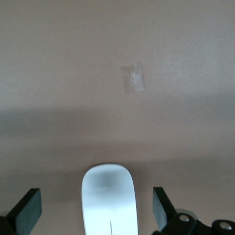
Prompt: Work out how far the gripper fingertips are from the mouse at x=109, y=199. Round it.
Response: 2in.

